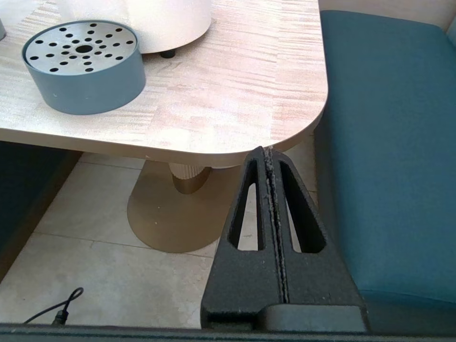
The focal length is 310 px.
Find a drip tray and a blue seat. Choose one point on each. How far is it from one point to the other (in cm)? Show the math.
Drip tray: pixel (84, 66), depth ≈ 31.2 cm
Blue seat: pixel (407, 166), depth ≈ 67.5 cm
Difference across the image ≈ 54.4 cm
Depth difference = 67.5 − 31.2 = 36.3 cm
Total distance = √(difference across the image² + depth difference²) = √(54.4² + 36.3²) = 65.4 cm
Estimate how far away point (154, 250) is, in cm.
98.2
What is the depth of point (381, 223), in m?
0.583
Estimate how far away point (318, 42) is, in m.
0.466
